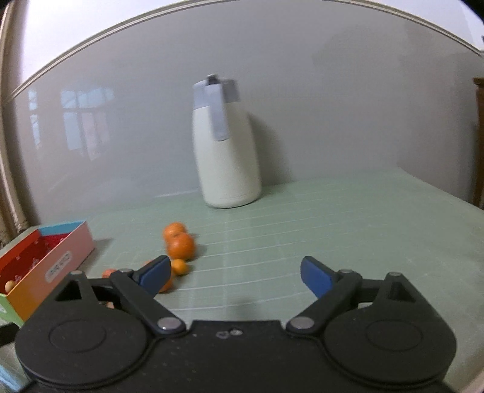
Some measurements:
Would a 50 mm slot accommodate the jug at 227,151 widthwise?
Answer:
Nope.
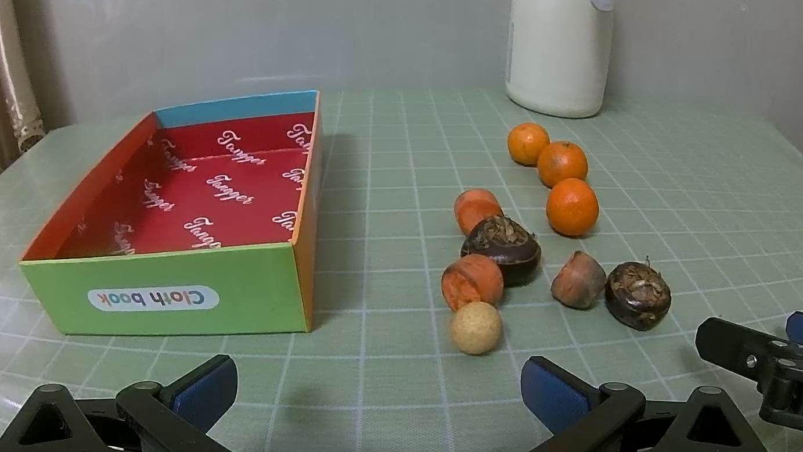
Would a 37 mm slot accommodate the round beige fruit at 475,328 widthwise?
Answer:
Yep.
